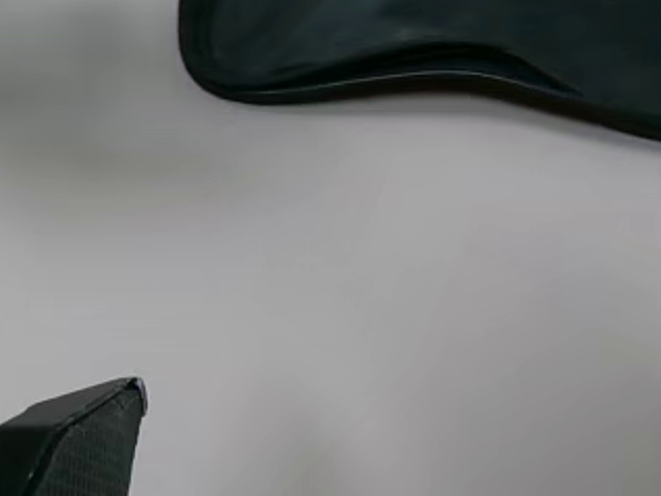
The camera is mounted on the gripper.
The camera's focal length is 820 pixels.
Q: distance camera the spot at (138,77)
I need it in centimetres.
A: approx. 28.5 centimetres
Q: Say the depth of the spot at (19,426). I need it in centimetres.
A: approx. 7.7 centimetres
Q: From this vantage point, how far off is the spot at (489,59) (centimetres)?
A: approx. 25.5 centimetres
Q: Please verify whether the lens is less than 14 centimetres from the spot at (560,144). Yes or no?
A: no
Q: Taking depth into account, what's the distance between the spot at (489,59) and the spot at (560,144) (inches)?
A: approx. 1.3 inches
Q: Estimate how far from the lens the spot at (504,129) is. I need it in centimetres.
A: approx. 25.2 centimetres
